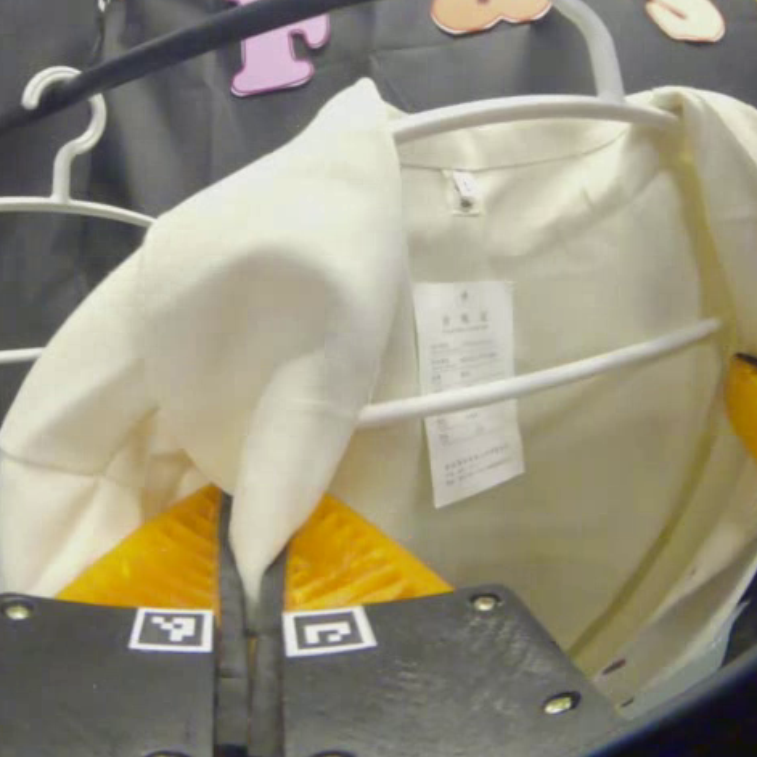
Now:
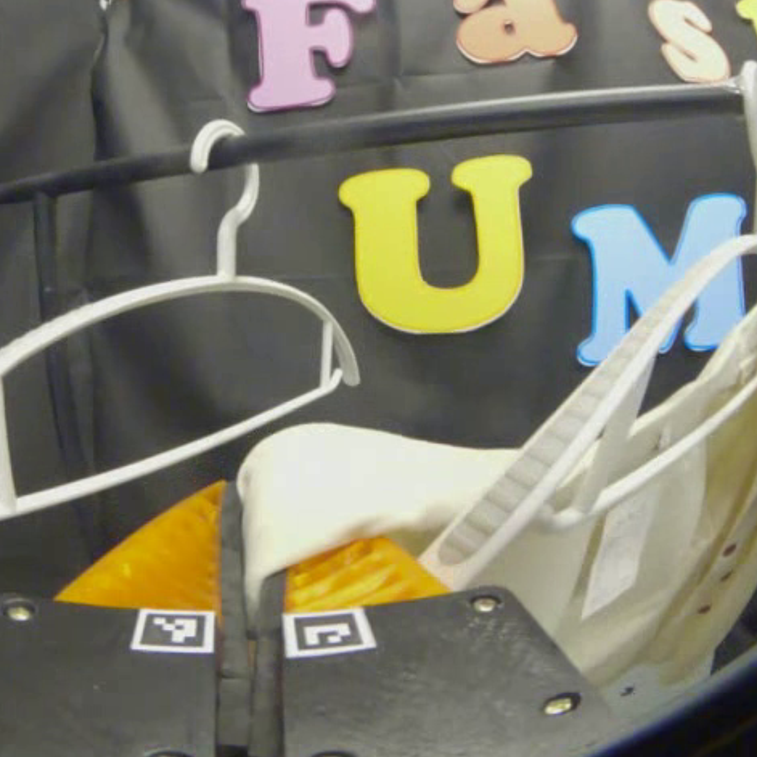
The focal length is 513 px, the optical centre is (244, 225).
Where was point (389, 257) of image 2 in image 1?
hidden
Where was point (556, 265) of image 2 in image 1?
hidden
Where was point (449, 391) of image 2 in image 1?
hidden
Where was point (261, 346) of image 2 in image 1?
hidden
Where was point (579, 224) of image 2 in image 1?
hidden
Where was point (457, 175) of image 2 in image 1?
hidden
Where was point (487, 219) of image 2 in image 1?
hidden
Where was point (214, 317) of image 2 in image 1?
hidden
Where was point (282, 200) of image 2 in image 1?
hidden
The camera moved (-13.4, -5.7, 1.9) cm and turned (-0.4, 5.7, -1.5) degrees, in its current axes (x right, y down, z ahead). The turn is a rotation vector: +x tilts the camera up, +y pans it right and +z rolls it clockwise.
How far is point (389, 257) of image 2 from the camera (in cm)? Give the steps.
Same point in image 1: hidden, so can't triangulate
Depth ≈ 90.8 cm
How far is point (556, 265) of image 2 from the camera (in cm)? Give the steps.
Same point in image 1: hidden, so can't triangulate
Depth ≈ 80.1 cm
